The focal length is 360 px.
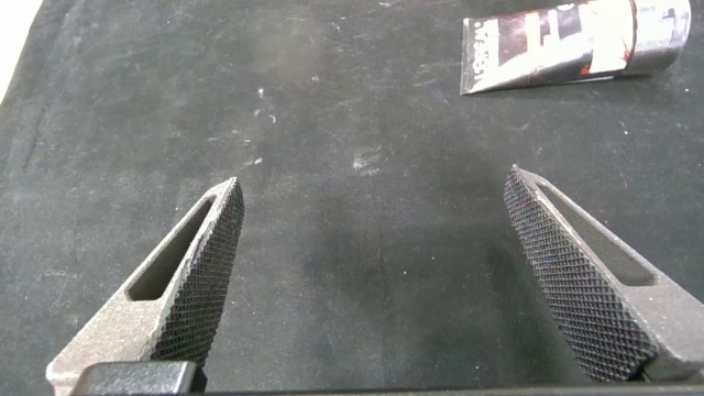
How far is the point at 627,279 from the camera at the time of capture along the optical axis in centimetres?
8.0

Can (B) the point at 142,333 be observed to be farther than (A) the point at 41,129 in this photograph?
No

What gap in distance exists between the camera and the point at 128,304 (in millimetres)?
74

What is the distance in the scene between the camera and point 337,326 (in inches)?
8.05

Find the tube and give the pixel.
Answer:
[572, 44]

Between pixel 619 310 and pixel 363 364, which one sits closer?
pixel 619 310

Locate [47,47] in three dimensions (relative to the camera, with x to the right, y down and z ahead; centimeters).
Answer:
(-27.6, -13.8, 32.7)

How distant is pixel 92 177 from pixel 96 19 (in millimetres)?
184

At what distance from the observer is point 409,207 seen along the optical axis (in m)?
0.230

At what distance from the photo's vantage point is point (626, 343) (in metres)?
0.070

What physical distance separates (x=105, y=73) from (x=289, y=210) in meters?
0.220

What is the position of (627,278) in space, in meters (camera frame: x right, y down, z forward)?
(0.064, 0.019, 0.080)

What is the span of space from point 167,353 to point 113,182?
9.29 inches

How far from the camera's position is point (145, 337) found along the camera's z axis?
0.067m

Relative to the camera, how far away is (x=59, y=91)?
30.4cm

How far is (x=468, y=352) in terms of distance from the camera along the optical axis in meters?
0.193

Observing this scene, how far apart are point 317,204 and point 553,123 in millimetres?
172

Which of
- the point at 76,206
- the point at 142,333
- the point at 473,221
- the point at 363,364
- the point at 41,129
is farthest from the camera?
the point at 41,129
